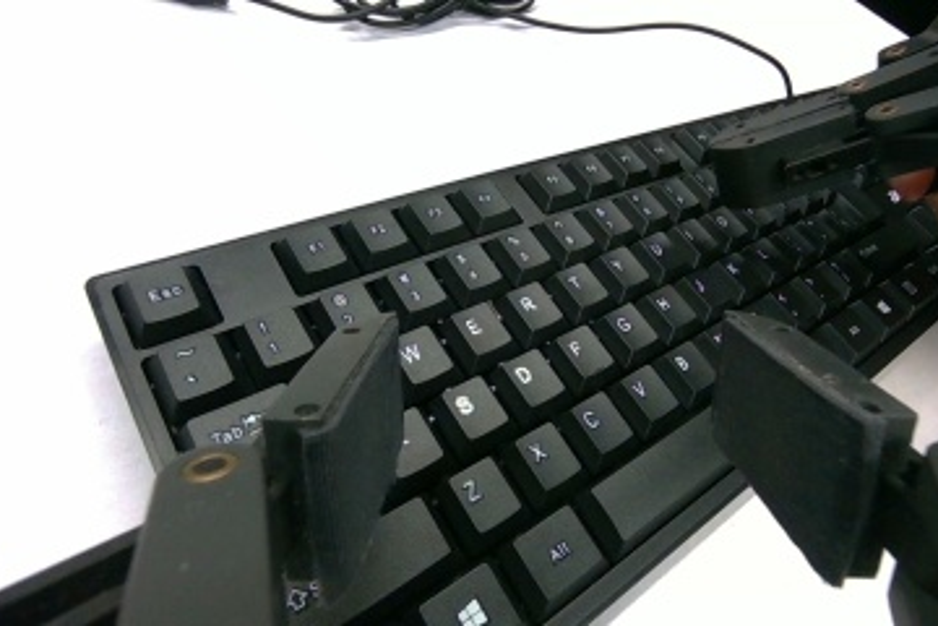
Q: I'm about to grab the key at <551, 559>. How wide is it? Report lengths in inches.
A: 0.8 in
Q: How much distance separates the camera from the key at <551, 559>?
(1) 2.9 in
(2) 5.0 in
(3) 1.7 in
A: 2
